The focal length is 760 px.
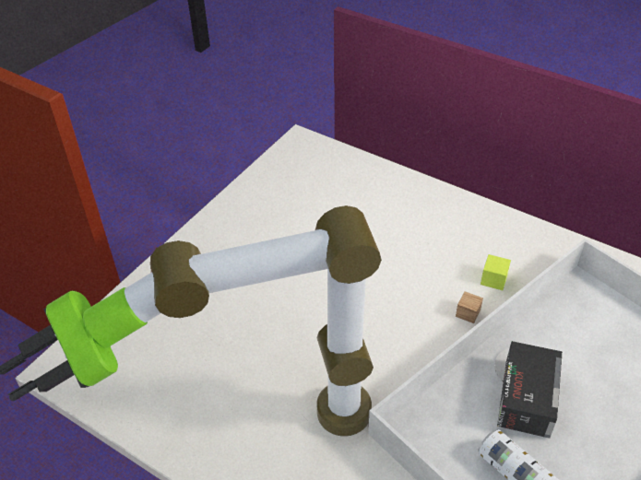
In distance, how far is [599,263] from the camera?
5.014ft

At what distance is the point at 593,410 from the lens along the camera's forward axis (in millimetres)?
1338

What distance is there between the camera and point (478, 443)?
1297 mm

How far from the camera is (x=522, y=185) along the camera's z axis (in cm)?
191.8

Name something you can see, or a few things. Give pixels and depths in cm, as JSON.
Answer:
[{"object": "box", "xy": [530, 390], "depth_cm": 129.2}, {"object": "can", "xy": [520, 468], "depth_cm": 120.9}, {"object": "cube", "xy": [468, 307], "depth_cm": 146.3}, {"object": "block", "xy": [495, 272], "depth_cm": 151.4}]

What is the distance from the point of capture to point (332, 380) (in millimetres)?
1196

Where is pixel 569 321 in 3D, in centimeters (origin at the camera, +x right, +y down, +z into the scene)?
(48.3, 15.9, 147.8)

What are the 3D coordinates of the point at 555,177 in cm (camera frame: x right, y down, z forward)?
(56.9, -15.2, 184.6)

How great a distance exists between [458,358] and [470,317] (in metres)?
0.11

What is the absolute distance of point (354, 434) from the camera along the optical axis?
51.64 inches

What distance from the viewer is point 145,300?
1032 mm

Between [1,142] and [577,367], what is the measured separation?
1442mm

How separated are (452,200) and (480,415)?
0.56 m

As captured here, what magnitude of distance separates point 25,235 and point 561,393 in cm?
154.3

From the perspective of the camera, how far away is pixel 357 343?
3.829ft
